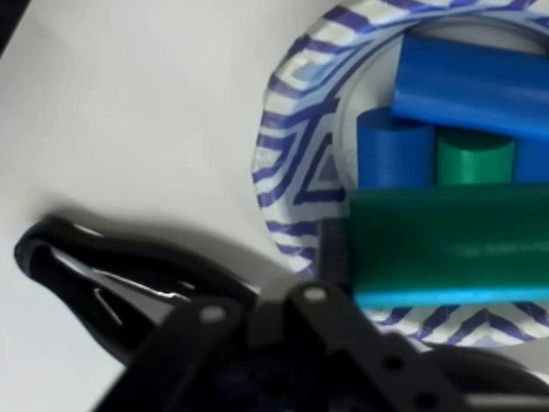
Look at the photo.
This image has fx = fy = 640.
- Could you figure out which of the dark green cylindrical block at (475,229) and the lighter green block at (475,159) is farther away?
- The lighter green block.
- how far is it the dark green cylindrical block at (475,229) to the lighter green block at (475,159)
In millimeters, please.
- 71 millimeters.
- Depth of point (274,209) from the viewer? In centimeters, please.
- 23.6 centimeters.
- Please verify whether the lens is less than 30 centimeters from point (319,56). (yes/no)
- Yes.
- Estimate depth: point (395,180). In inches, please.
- 9.1 inches.
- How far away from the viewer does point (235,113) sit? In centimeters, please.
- 26.5 centimeters.
